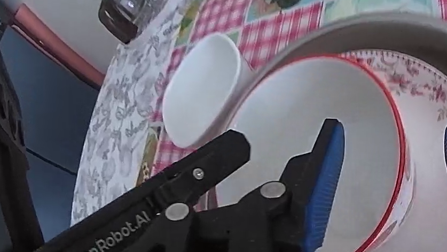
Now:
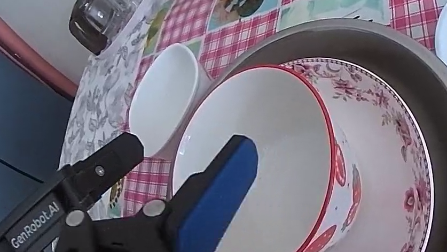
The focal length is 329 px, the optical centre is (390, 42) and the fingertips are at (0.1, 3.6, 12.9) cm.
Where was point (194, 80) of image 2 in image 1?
[236, 70]
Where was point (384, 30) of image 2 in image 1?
[441, 24]
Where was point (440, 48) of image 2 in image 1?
out of view
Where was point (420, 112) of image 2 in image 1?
out of view
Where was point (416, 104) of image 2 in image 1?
out of view
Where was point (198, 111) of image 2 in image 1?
[249, 100]
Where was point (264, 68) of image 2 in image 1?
[321, 58]
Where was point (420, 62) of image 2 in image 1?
out of view
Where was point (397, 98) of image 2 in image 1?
out of view
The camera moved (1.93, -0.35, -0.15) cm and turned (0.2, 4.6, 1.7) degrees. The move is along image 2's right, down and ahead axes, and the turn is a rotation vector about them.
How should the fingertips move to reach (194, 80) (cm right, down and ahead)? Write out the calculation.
In image 1: (236, 70)
Lens distortion: too large to triangulate
Estimated depth ≈ 24.1 cm
Right of the camera ≈ -16.6 cm
Down from the camera ≈ 3.2 cm
From the fingertips = (right, down, depth) - fingertips = (-16.6, 3.2, 24.1) - (0.1, 3.6, 12.9) = (-16.7, -0.4, 11.2) cm
Between the fingers? no
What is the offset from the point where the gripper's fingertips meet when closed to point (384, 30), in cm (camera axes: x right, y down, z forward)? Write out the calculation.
In image 1: (441, 24)
Lens distortion: small
Corrected for the turn = (441, 24) rotated by (-0.2, -4.6, -1.7) degrees = (414, 24)
Shift in x = 414 - 384 = 30 px
Pixels from centre = 414 - 390 = 24 px
Depth = (focal length · move right - pixels from centre · move ahead) / shift = (329 · 1.93 - 24 · (-0.15)) / 30 = (634.97 - (-3.6)) / 30 = 638.57 / 30 = 21.3 cm
Right of the camera = (x - centre x) · depth / focal length = (384 - 390) · 21.3 / 329 = -0.4 cm
Down from the camera = (y - centre y) · depth / focal length = (30 - 42) · 21.3 / 329 = -0.8 cm
From the fingertips = (right, down, depth) - fingertips = (-0.4, -0.8, 21.3) - (0.1, 3.6, 12.9) = (-0.5, -4.4, 8.4) cm
Between the fingers? no
